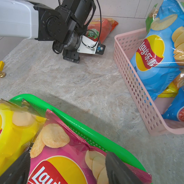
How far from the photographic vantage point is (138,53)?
326 millimetres

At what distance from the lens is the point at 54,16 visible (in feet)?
0.781

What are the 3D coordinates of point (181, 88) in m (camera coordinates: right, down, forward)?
(0.225, -0.007, 0.331)

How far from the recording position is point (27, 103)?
0.263m

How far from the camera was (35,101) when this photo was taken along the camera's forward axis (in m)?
0.259

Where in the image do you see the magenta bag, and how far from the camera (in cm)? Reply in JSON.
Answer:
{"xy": [60, 172], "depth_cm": 14.6}

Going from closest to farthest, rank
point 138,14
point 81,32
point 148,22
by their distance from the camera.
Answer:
1. point 81,32
2. point 148,22
3. point 138,14

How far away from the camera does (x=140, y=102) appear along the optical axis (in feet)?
1.088

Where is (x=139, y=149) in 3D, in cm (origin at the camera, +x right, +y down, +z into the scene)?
(12.0, 14.1, 29.8)

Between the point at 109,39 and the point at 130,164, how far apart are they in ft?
1.690

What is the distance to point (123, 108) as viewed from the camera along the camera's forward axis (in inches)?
14.16

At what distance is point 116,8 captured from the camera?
18.97 inches

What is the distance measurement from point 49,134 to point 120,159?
0.468 ft

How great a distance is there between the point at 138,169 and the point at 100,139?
0.072 metres

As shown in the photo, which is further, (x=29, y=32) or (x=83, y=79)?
(x=83, y=79)

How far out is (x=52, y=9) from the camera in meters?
0.230

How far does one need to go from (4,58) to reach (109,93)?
24.63 inches

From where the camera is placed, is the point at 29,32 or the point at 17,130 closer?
the point at 17,130
